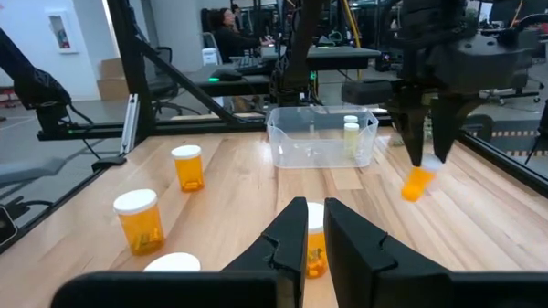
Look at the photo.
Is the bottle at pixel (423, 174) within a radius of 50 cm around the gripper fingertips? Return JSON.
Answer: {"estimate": true}
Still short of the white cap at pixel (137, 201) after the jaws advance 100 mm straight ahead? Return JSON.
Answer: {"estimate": true}
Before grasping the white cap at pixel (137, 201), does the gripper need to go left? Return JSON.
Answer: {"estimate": true}
